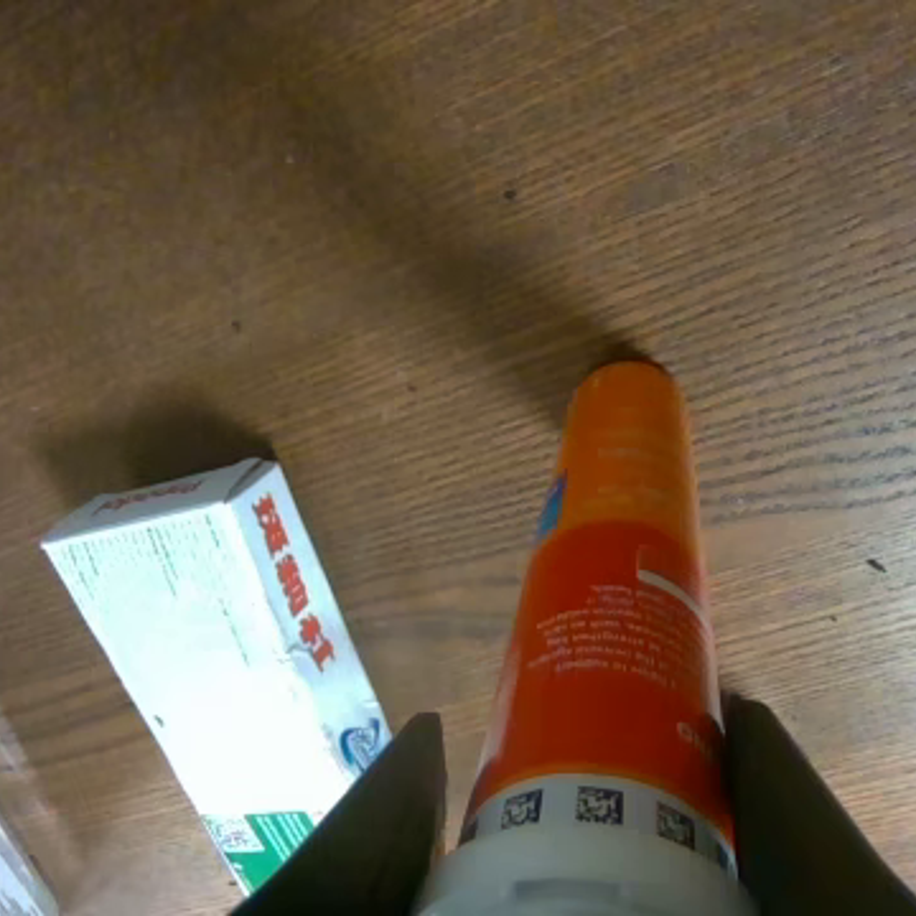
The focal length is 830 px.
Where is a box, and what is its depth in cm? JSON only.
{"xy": [187, 563], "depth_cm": 18.7}
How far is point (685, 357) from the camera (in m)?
0.19
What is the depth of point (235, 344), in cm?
20.0
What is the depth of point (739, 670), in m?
0.21
